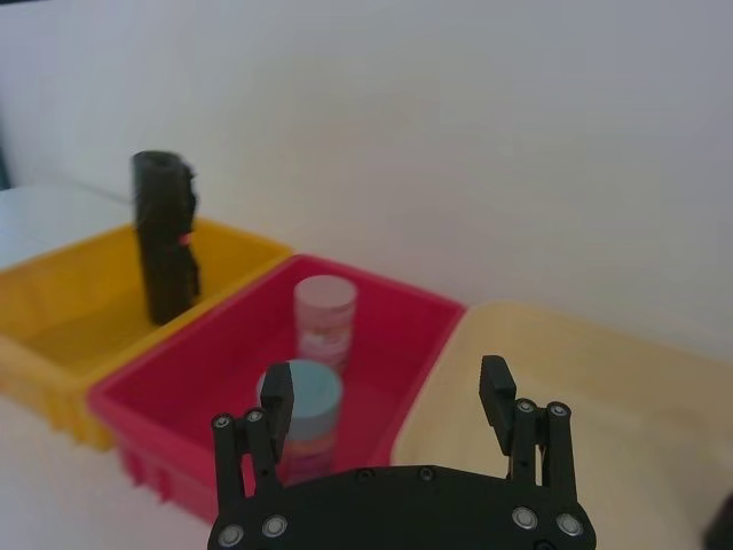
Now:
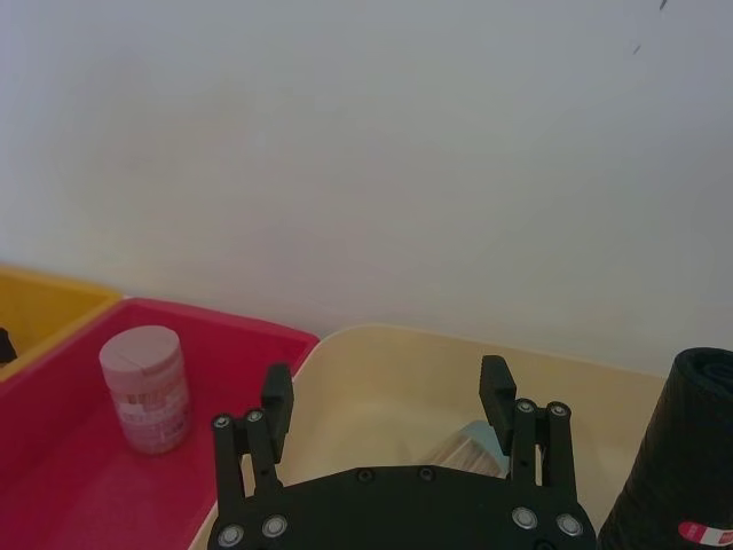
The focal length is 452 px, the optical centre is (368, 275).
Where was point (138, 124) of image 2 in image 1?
[319, 108]
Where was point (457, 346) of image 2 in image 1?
[589, 330]
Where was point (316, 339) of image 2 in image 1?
[464, 308]
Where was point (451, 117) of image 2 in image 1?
[611, 126]
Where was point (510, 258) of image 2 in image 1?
[644, 260]
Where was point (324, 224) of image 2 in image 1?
[470, 210]
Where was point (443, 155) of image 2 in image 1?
[597, 160]
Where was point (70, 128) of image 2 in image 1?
[258, 107]
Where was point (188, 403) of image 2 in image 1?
[349, 345]
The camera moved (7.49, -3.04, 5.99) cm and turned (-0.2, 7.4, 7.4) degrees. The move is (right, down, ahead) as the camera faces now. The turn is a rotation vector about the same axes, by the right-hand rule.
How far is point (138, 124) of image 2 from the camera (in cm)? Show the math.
Same point in image 1: (319, 108)
Lens distortion: small
Without the rotation = (319, 108) rotated by (0.2, -7.4, -7.4) degrees = (237, 114)
Disparity in x = 237 - 138 = 99 px
Pixels from centre = 237 - 368 = -131 px
Depth = (focal length * move right - pixels from centre * move ahead) / disparity = (452 * 7.49 - (-131) * 5.99) / 99 = (3385.48 - (-784.69)) / 99 = 4170.17 / 99 = 42.1 cm
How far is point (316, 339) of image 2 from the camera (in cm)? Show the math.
Same point in image 1: (464, 308)
Lens distortion: small
Without the rotation = (464, 308) rotated by (0.2, -7.4, -7.4) degrees = (408, 297)
Disparity in x = 408 - 316 = 92 px
Pixels from centre = 408 - 368 = 40 px
Depth = (focal length * move right - pixels from centre * move ahead) / disparity = (452 * 7.49 - 40 * 5.99) / 92 = (3385.48 - 239.6) / 92 = 3145.88 / 92 = 34.2 cm
